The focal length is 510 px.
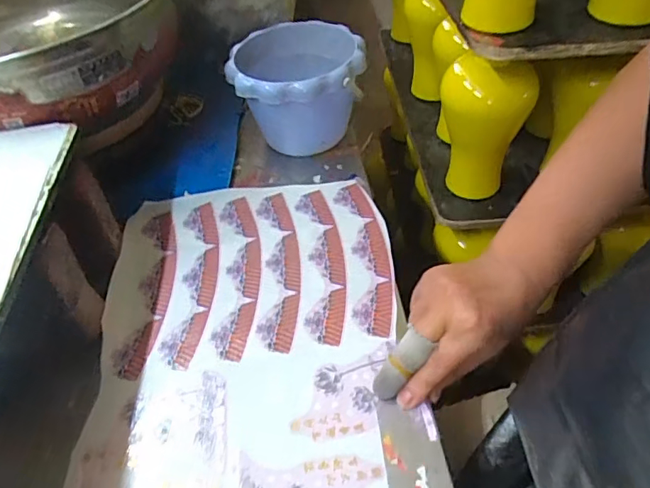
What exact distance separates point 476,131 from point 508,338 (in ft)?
0.933

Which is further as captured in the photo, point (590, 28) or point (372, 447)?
point (590, 28)

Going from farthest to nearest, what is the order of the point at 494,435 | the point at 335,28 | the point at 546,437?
the point at 335,28
the point at 494,435
the point at 546,437

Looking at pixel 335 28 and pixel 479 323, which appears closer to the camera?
pixel 479 323

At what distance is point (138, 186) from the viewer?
59.1 cm

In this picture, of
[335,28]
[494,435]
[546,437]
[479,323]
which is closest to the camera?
[546,437]

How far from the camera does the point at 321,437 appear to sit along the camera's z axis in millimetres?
380

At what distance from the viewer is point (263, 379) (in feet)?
1.369

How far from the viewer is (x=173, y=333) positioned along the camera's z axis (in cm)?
45.9

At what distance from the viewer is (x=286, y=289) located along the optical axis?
48.2 centimetres

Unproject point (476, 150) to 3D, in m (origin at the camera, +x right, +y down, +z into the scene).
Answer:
(0.183, -0.114, 0.613)

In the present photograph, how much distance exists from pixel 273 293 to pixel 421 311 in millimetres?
150

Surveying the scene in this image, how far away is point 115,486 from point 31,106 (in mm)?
333

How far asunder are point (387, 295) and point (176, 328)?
0.195 m

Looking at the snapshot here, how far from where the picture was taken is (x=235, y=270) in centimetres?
50.7

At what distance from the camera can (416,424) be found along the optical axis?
383mm

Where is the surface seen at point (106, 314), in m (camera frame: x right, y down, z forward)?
(-0.202, 0.065, 0.469)

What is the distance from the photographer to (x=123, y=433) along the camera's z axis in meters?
0.395

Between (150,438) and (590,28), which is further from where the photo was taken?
(590,28)

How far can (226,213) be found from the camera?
1.838 ft

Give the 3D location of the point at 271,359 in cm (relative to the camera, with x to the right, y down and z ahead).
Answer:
(-4.5, 9.8, 42.8)

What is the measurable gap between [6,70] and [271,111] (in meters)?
0.248

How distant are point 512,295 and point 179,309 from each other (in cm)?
29.5
